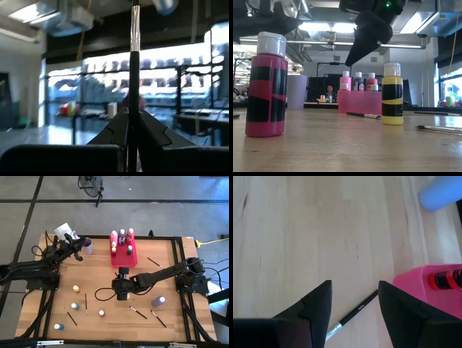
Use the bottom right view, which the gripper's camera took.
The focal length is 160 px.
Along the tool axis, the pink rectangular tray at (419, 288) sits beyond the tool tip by 9 centimeters.
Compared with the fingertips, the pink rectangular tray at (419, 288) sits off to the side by 9 centimeters right.
